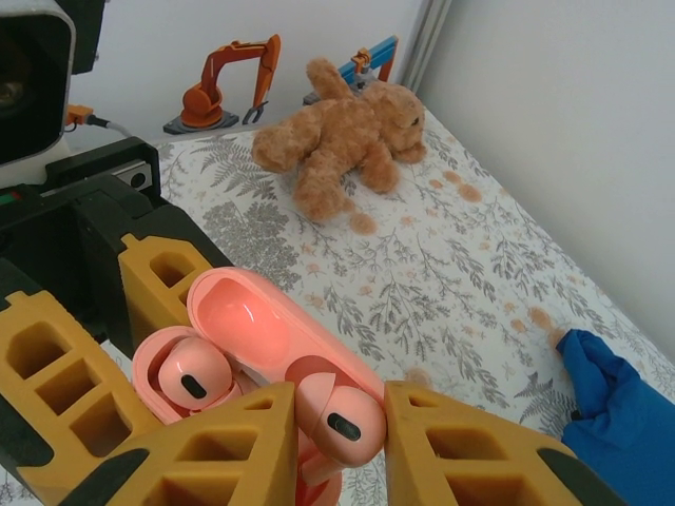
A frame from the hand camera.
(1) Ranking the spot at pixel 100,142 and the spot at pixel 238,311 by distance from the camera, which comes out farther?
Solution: the spot at pixel 100,142
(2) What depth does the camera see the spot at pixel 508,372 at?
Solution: 47.0cm
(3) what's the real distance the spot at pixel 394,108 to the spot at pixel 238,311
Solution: 56.2cm
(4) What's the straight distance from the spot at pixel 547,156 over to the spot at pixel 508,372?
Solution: 36.3cm
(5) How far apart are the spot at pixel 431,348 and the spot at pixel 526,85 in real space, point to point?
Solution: 45.4cm
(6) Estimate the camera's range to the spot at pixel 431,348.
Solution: 47.0cm
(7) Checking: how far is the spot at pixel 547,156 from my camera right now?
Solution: 64.7cm
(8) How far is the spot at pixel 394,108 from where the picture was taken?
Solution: 60.8cm
